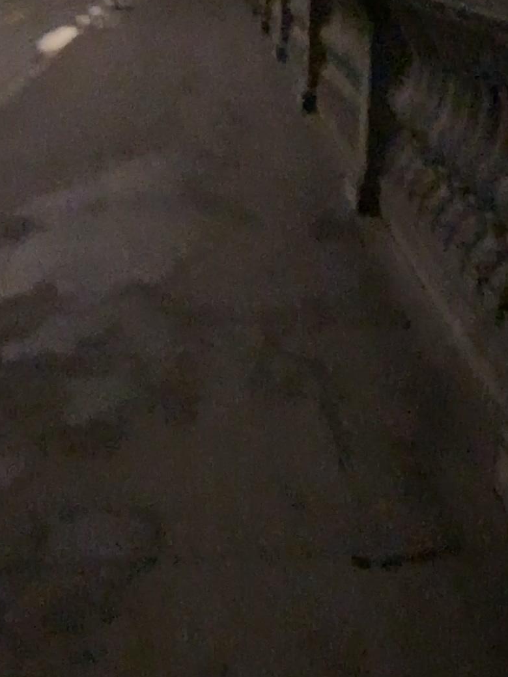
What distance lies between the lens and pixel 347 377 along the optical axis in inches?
128

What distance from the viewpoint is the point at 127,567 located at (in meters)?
2.29

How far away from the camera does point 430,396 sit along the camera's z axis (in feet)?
10.1

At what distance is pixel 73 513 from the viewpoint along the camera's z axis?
2511mm

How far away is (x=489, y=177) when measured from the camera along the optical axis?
3365mm

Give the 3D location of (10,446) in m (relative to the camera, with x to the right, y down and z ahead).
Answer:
(-0.67, 0.30, 2.87)

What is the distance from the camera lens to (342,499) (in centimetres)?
256

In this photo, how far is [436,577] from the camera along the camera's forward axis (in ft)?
7.28

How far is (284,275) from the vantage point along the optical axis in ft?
13.9

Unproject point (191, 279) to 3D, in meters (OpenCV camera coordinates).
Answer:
(-0.25, -0.23, 4.18)

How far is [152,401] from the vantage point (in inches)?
123

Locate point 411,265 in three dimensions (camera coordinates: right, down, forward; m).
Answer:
(0.60, -0.28, 4.06)
